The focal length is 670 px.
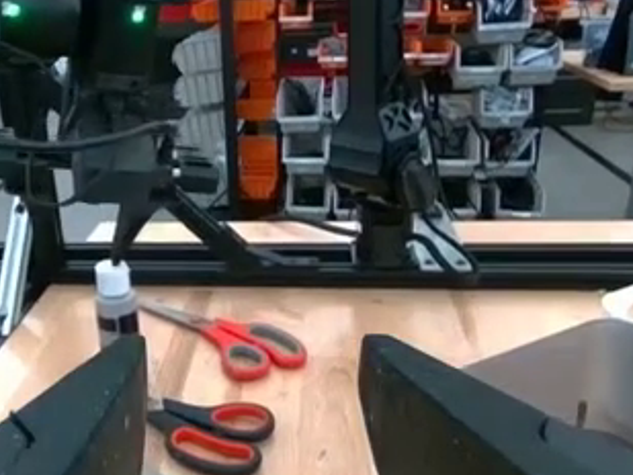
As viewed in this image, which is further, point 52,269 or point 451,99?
point 451,99

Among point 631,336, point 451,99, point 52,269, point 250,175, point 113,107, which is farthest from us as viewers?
point 250,175

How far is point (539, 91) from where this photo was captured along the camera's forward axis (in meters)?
2.264

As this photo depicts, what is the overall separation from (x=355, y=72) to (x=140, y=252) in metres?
0.307

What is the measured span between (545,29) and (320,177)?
81.4 centimetres

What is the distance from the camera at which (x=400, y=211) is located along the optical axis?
0.677 meters

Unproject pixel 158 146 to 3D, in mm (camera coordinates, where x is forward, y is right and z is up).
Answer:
(435, -106, 61)

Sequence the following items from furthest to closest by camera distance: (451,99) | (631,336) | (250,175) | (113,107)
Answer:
(250,175) > (451,99) > (631,336) > (113,107)

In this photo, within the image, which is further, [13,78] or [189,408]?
[13,78]

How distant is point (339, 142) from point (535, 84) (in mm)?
1724

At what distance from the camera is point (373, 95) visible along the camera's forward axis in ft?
2.031

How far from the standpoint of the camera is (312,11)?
2.416m

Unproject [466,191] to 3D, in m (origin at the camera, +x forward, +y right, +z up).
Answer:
(2.414, 0.495, 0.157)

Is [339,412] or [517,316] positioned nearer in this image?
[339,412]

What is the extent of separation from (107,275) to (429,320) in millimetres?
300

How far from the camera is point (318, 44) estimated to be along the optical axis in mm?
2377

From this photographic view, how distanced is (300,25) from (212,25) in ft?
1.244

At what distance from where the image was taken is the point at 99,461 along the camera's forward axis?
6.9cm

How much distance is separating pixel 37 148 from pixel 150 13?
4.56 inches

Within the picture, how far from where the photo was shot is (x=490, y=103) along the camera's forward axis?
88.23 inches

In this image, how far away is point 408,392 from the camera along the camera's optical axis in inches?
3.53

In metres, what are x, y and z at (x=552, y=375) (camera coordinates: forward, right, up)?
(0.466, 0.149, -0.090)

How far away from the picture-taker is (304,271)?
69.4cm
